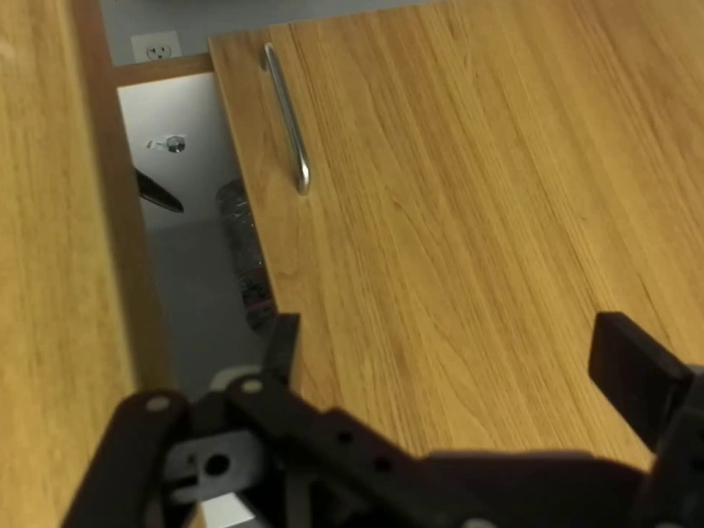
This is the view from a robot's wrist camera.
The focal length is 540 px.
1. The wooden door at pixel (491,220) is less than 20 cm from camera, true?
no
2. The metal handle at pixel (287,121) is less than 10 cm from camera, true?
no
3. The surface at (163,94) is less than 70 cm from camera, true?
yes
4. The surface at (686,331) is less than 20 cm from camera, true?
no
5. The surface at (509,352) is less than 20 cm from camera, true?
no
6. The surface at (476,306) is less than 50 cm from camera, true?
yes
